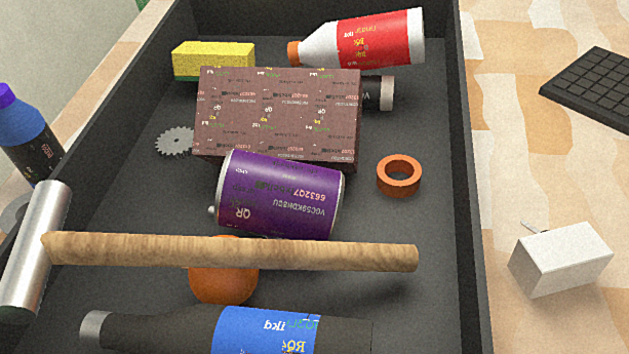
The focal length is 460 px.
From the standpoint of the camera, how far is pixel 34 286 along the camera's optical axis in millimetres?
305

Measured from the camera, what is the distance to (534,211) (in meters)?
0.470

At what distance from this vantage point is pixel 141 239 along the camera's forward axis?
345 mm

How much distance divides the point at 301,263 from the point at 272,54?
42.2 cm

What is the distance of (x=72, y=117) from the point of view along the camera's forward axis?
63.9 cm

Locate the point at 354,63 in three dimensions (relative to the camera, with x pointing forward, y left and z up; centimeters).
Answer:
(55.2, -4.7, 13.3)

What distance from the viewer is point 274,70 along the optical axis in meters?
0.485

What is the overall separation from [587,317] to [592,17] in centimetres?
52.4

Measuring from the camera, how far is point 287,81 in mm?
481

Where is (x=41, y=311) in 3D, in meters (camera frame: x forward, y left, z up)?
(0.427, 0.256, -0.126)

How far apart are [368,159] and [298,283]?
0.179 m

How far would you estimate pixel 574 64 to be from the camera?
2.023 feet

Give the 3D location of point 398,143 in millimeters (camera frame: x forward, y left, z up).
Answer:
(552, -100, 40)

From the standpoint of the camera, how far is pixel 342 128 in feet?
1.527

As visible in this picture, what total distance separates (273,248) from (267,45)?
1.458ft

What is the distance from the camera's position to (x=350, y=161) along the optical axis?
45.9 centimetres
